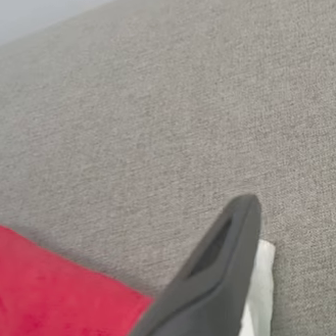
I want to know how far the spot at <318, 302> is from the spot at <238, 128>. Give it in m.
0.101

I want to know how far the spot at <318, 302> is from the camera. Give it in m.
0.188

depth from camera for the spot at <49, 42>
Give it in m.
0.440

